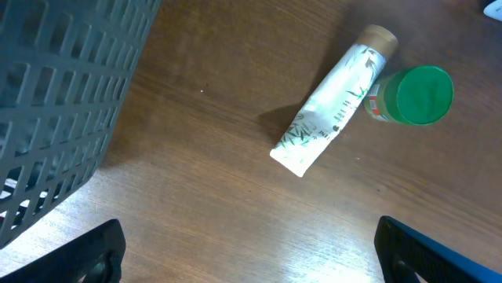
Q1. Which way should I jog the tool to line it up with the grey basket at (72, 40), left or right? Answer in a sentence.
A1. The side of the gripper that the grey basket at (72, 40) is on is the left.

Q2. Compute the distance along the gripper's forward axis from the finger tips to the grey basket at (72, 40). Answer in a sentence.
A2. Along the tool axis, the grey basket at (72, 40) sits beyond the tool tip by 4.7 in.

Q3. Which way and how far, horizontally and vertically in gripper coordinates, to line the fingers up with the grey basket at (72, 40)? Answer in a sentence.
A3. It's 4.9 in to the left and 2.3 in up in the gripper's frame.

